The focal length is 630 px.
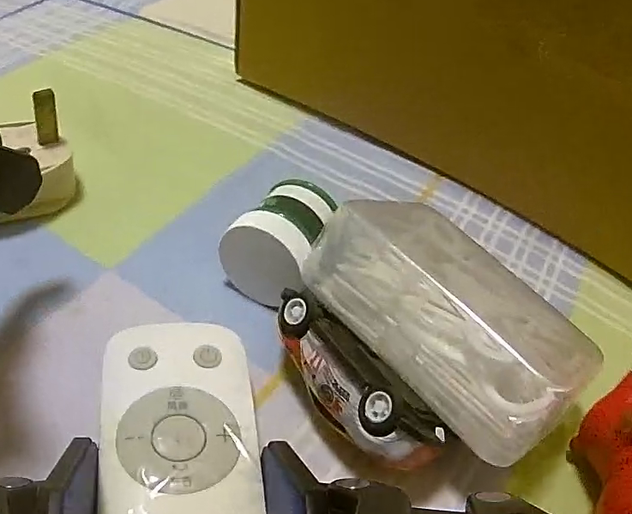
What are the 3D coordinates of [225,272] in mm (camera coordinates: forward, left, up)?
(219, 31, -5)

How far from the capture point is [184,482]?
0.12m

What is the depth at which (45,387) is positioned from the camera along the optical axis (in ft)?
0.56

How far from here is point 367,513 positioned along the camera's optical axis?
87 mm

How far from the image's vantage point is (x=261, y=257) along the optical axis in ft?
0.65

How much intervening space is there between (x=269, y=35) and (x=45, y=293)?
16.4 cm

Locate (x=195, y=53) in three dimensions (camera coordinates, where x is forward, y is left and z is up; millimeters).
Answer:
(337, 63, 112)

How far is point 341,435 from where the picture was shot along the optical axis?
6.50 inches

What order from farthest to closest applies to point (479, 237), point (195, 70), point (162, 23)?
point (162, 23) > point (195, 70) > point (479, 237)

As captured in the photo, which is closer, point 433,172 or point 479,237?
point 479,237

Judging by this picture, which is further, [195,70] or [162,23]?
[162,23]

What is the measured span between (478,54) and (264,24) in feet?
0.34

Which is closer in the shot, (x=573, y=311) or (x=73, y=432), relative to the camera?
(x=73, y=432)

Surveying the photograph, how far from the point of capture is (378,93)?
27.5 cm

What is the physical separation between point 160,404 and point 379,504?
66 mm

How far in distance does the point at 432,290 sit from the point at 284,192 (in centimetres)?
6.4

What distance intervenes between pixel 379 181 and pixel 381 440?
139 millimetres

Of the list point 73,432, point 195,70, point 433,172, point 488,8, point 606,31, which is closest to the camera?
point 73,432

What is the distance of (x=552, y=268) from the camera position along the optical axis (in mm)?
250

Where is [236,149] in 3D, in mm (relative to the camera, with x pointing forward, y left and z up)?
(274, 34, 46)

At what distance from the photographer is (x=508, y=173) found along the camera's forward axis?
259mm

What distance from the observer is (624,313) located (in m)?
0.24

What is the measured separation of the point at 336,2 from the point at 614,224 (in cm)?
14.5
